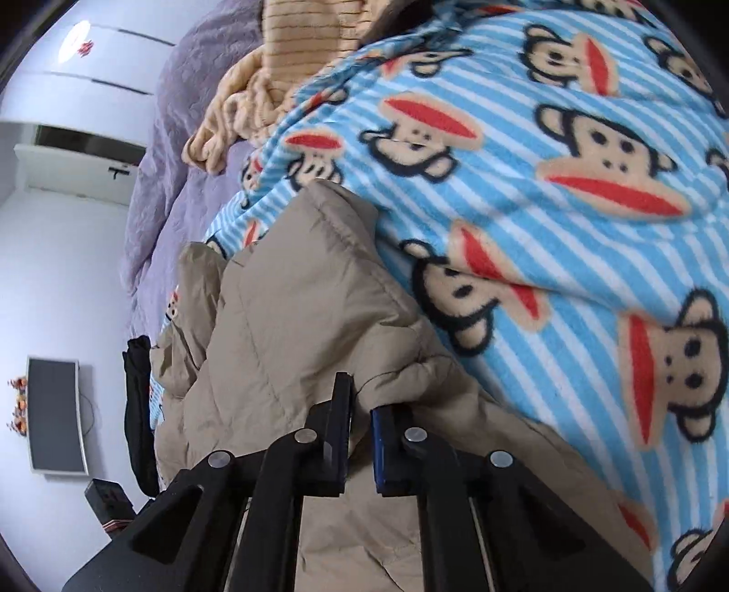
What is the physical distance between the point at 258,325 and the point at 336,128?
0.570ft

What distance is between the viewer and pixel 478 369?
123 millimetres

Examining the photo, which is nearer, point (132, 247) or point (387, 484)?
point (387, 484)

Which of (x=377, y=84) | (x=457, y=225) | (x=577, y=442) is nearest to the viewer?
(x=577, y=442)

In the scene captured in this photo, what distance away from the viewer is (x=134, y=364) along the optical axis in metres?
0.57

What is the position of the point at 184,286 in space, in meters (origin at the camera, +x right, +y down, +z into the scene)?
(-0.206, -0.027, 0.285)

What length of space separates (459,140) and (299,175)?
0.15 meters

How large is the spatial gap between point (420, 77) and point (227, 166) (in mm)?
389

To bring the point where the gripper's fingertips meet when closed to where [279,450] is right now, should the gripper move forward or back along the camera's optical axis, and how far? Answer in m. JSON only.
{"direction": "back", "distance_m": 0.058}

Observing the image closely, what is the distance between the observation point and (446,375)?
0.11 meters

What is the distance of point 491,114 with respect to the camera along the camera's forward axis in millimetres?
116

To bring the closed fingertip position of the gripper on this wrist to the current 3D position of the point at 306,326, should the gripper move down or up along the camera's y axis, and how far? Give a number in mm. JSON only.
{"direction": "up", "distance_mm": 28}

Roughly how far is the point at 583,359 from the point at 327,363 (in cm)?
12.1

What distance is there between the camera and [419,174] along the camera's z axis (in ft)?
0.49

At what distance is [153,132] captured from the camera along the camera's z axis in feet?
1.56

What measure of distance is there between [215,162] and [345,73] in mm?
349

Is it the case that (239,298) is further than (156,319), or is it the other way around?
(156,319)

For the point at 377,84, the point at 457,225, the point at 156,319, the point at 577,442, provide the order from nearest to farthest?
the point at 577,442 < the point at 457,225 < the point at 377,84 < the point at 156,319

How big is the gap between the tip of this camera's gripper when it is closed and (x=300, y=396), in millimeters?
32

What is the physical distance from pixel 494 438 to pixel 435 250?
0.321ft

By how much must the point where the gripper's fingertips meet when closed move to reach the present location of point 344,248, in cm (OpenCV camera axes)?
(-0.7, -6.7, 0.7)

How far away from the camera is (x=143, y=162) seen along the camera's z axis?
59.7cm

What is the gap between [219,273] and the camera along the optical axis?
28.5 cm

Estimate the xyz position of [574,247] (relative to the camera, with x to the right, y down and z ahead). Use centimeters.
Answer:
(9.5, -2.7, 9.2)

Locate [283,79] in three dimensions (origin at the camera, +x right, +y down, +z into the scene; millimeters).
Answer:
(-101, -314, 274)

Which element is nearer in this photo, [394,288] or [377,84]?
[394,288]

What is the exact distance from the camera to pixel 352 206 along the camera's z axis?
0.15 meters
